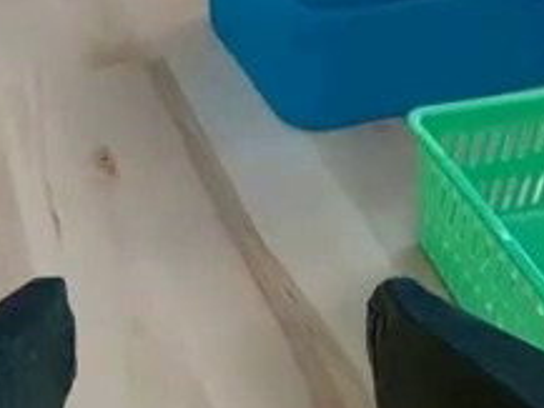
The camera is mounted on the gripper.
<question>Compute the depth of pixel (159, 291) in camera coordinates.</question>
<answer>Roughly 0.296 meters.</answer>
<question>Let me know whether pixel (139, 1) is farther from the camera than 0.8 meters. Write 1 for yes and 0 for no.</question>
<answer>0</answer>
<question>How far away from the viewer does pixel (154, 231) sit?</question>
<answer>Roughly 0.318 meters.</answer>
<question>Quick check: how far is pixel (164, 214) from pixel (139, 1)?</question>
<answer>Roughly 0.165 meters.</answer>
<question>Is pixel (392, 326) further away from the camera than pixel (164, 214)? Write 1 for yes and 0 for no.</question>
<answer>0</answer>
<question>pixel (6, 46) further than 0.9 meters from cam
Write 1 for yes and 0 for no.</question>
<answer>0</answer>
